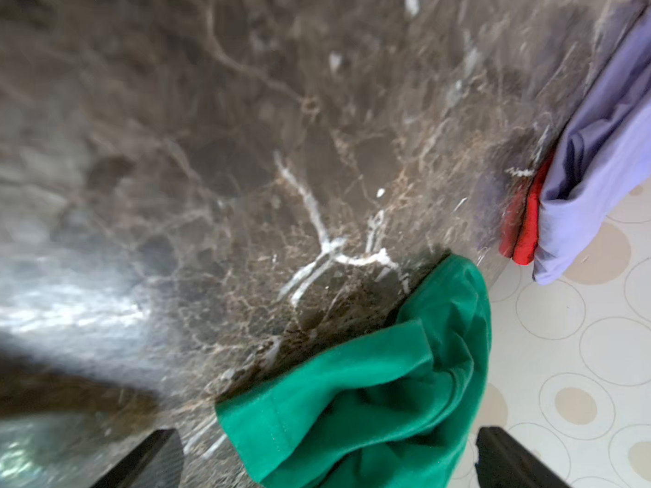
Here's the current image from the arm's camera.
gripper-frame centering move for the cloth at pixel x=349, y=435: right by 11mm and down by 50mm
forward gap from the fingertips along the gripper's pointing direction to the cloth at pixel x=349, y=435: 39mm
